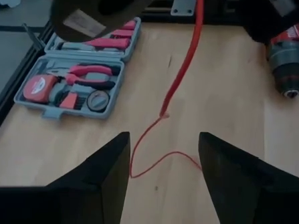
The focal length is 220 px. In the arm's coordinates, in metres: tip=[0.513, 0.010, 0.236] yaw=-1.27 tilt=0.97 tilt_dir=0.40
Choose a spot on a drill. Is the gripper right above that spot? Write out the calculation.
Drill: pixel (292, 50)
Spot straight below the gripper: (177, 215)
Error right in the image: about 0.201 m
Error up in the image: about 0.218 m
Image right, in the arm's axes = (cos(yaw), sin(yaw)) = (cos(-1.27), sin(-1.27)) = (0.296, -0.955)
Image up, in the arm's axes = (-sin(yaw), cos(yaw)) = (0.955, 0.296)
Move = error right * image right + error up * image up = 0.201 * (0.296, -0.955) + 0.218 * (0.955, 0.296) = (0.268, -0.127) m
New position = tip + move = (0.513, 0.010) + (0.268, -0.127) = (0.781, -0.117) m
Length of the move = sqrt(0.268^2 + (-0.127)^2) = 0.297 m
Lined up (within 0.02 m)? 0.297 >= 0.02, so no
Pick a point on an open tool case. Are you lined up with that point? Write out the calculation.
Open tool case: pixel (78, 83)
Spot straight below the gripper: (177, 215)
Error right in the image: about -0.170 m
Error up in the image: about 0.229 m
Image right, in the arm's axes = (cos(yaw), sin(yaw)) = (cos(-1.27), sin(-1.27)) = (0.296, -0.955)
Image up, in the arm's axes = (-sin(yaw), cos(yaw)) = (0.955, 0.296)
Move = error right * image right + error up * image up = -0.170 * (0.296, -0.955) + 0.229 * (0.955, 0.296) = (0.168, 0.230) m
New position = tip + move = (0.513, 0.010) + (0.168, 0.230) = (0.681, 0.240) m
Length of the move = sqrt(0.168^2 + 0.230^2) = 0.285 m
Lined up (within 0.02 m)? 0.285 >= 0.02, so no
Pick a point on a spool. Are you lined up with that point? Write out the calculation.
Spool: pixel (98, 10)
Spot straight below the gripper: (177, 215)
Error right in the image: about -0.024 m
Error up in the image: about 0.042 m
Image right, in the arm's axes = (cos(yaw), sin(yaw)) = (cos(-1.27), sin(-1.27)) = (0.296, -0.955)
Image up, in the arm's axes = (-sin(yaw), cos(yaw)) = (0.955, 0.296)
Move = error right * image right + error up * image up = -0.024 * (0.296, -0.955) + 0.042 * (0.955, 0.296) = (0.033, 0.035) m
New position = tip + move = (0.513, 0.010) + (0.033, 0.035) = (0.546, 0.045) m
Length of the move = sqrt(0.033^2 + 0.035^2) = 0.048 m
Lined up (within 0.02 m)? 0.048 >= 0.02, so no
